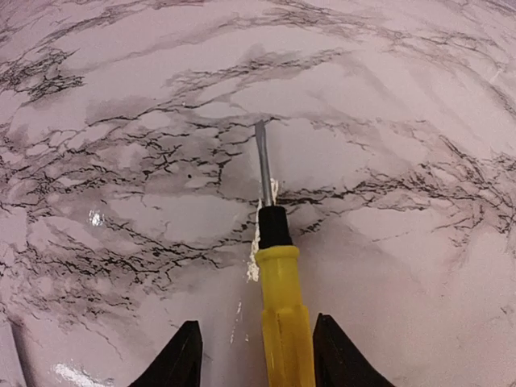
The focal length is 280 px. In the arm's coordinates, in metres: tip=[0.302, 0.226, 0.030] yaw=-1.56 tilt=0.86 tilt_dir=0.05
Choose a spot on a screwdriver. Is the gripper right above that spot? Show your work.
Screwdriver: at (285, 322)
Where the gripper would land: (258, 328)
Offset right in the picture ≈ 0.010 m
Offset up in the picture ≈ 0.002 m
Picture right, in the arm's axes = (cos(yaw), sin(yaw)) = (cos(-1.56), sin(-1.56)) = (0.011, -1.000)
Picture up, in the arm's axes = (-sin(yaw), cos(yaw)) = (1.000, 0.011)
Move = offset right × picture right + offset up × picture up = 0.010 × (0.011, -1.000) + 0.002 × (1.000, 0.011) = (0.002, -0.010) m
Target = tip + move = (0.302, 0.226) + (0.002, -0.010) = (0.304, 0.216) m
Length of the move = √(0.002² + (-0.010)²) = 0.010 m
Lined up (within 0.02 m)? 0.010 < 0.02, so yes
